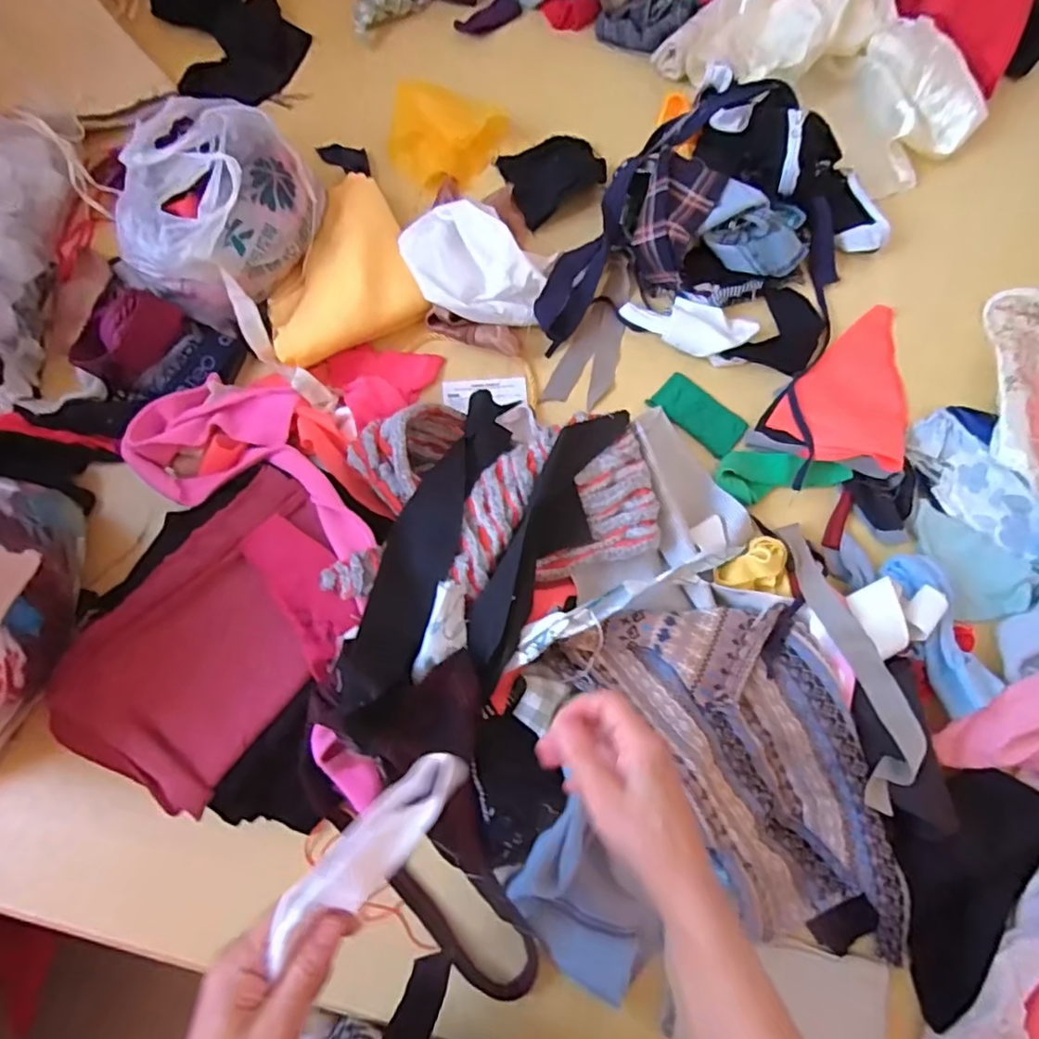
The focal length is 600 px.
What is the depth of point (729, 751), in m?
0.489
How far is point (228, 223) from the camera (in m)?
0.586
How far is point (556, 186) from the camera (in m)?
0.749
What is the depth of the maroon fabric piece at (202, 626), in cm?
52.1
